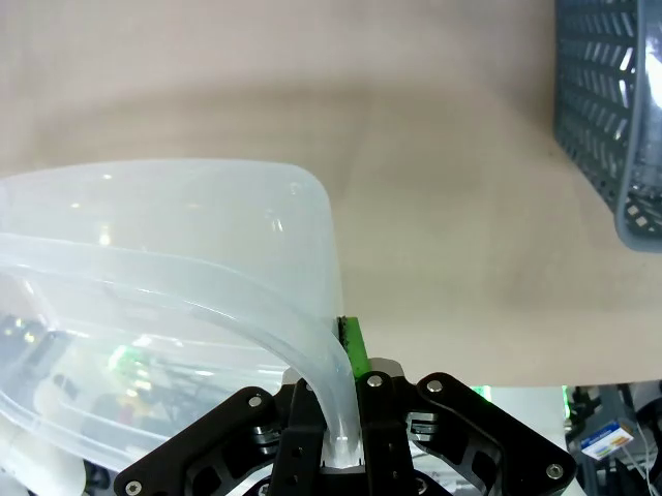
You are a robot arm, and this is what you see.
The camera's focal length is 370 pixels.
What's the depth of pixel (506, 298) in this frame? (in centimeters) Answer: 32.0 cm
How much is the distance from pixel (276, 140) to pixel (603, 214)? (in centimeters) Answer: 28.0 cm
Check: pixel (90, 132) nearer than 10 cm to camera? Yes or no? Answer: no
